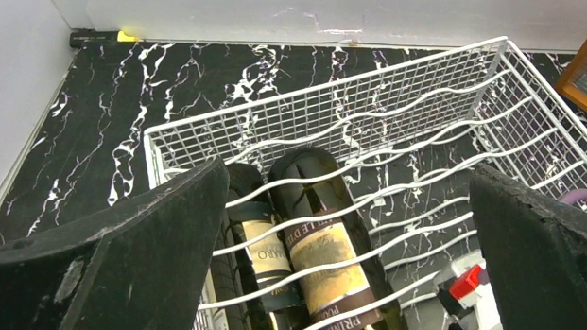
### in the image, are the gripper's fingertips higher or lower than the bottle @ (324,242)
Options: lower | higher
higher

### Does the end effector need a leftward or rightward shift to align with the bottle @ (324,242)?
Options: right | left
left

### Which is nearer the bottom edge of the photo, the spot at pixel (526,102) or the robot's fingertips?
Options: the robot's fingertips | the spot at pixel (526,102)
the robot's fingertips

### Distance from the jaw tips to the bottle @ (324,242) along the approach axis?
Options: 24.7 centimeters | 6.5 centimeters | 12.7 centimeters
6.5 centimeters

